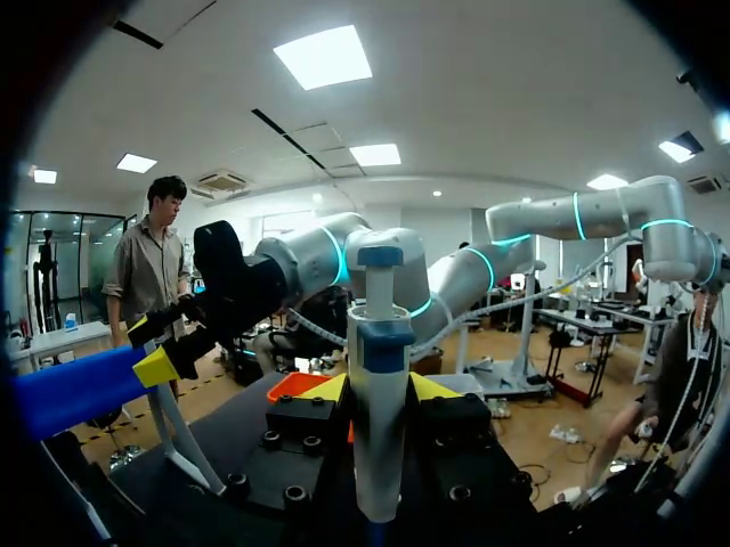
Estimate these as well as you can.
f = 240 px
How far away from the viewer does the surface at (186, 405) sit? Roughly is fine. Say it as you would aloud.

four feet

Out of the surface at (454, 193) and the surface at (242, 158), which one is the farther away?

the surface at (454, 193)

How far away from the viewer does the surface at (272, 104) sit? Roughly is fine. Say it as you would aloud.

five feet

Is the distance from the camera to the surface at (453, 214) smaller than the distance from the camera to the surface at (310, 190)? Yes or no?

no

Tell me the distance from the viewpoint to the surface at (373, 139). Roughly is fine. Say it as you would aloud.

eight feet

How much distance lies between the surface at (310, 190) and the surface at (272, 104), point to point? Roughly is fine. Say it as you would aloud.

eight feet

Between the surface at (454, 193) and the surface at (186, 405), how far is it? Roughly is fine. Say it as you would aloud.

sixteen feet

